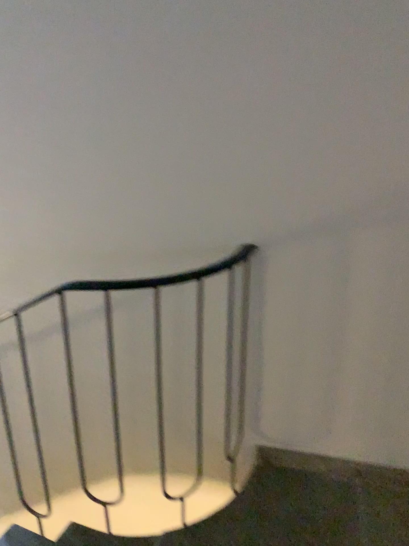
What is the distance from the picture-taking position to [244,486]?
1745 mm

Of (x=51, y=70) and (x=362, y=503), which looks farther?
(x=362, y=503)

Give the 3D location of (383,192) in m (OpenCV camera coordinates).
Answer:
(0.55, -0.23, 1.39)

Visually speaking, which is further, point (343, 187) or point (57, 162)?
point (57, 162)

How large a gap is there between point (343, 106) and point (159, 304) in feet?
3.04

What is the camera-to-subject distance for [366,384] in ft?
5.34

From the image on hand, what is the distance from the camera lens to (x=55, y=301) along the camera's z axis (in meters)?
1.77

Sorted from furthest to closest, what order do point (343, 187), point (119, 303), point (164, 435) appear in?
point (164, 435) → point (119, 303) → point (343, 187)

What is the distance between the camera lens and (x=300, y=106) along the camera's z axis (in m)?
1.36

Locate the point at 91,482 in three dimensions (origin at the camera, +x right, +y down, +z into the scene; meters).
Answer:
(-0.52, 1.01, 2.12)

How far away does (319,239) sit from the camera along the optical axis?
58.4 inches

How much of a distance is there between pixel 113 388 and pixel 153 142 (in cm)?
80

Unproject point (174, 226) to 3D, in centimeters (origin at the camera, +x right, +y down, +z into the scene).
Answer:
(-10, -14, 159)

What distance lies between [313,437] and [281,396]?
0.21m

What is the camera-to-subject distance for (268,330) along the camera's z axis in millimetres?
1644

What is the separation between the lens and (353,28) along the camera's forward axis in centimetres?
125

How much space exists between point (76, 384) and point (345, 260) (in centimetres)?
122

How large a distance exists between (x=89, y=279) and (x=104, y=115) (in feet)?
1.99

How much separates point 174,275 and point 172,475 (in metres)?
0.96

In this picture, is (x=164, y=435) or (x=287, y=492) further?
(x=164, y=435)

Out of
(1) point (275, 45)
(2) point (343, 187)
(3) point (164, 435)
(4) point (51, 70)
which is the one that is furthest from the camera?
(3) point (164, 435)

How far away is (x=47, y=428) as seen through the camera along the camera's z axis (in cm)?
207

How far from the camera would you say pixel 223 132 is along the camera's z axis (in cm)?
144
